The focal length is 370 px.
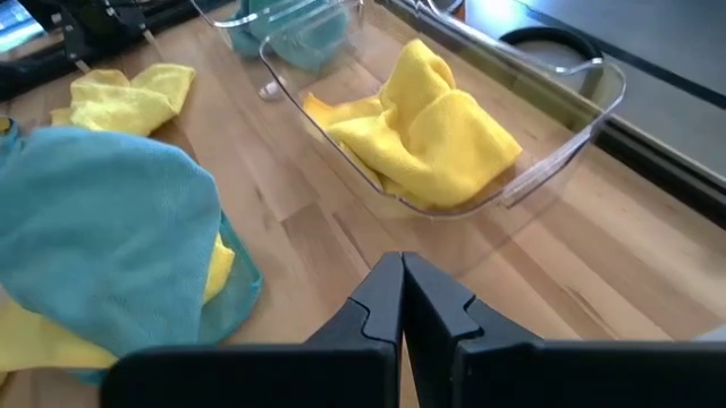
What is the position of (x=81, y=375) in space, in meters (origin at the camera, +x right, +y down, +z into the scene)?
(-0.206, 0.121, 0.259)

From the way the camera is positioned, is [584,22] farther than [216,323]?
Yes

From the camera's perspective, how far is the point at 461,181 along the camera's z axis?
0.278m

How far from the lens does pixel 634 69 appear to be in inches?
62.83

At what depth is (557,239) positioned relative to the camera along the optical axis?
0.291 meters

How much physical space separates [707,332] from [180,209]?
0.366 metres

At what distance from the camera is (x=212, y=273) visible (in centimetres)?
28.0

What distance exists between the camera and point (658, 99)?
4.860 feet

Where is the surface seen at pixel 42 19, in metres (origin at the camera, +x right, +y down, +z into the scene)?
(-0.605, -0.343, 0.674)

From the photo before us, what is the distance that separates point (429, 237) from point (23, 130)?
22.50 inches

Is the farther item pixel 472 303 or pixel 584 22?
pixel 584 22

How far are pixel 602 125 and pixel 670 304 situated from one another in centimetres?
16.6

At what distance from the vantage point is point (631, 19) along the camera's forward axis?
180.2 cm

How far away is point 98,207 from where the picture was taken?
258 millimetres

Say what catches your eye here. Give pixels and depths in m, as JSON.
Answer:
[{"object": "yellow towel", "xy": [437, 130], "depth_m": 0.285}]

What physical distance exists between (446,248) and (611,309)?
0.401ft

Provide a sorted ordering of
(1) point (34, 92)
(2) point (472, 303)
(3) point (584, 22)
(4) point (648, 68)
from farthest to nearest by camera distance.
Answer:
1. (3) point (584, 22)
2. (4) point (648, 68)
3. (1) point (34, 92)
4. (2) point (472, 303)

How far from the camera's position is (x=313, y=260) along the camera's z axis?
12.44 inches
